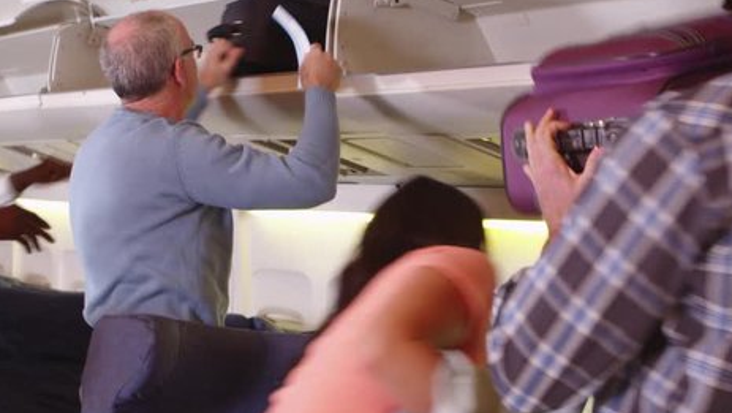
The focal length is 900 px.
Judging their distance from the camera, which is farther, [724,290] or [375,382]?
[375,382]

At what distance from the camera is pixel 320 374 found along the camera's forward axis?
106 cm

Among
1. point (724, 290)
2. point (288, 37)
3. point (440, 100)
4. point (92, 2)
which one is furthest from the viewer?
point (92, 2)

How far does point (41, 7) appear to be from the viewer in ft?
8.79

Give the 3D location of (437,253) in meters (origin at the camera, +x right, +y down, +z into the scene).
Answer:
(0.09, 0.06, 1.08)

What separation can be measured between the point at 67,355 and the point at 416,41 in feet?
3.87

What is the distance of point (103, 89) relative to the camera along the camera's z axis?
238 centimetres

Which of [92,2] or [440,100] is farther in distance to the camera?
[92,2]

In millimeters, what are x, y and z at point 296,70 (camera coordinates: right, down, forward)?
(-160, -312, 2052)

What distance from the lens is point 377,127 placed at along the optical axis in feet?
6.50

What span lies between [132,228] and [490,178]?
0.96m

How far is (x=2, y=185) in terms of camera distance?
8.88 feet

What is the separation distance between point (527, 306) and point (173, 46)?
127 cm

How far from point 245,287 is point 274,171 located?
1487 millimetres

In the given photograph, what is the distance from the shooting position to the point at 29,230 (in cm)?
223

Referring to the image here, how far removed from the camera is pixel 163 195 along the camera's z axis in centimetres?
184

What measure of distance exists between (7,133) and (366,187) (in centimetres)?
124

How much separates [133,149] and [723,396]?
132 cm

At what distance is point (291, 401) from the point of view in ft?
3.55

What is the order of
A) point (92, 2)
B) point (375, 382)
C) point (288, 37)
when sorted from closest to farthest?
point (375, 382)
point (288, 37)
point (92, 2)

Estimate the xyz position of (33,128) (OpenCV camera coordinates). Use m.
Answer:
(-1.06, -0.25, 2.83)

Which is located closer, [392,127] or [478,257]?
[478,257]

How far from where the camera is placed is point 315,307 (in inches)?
116
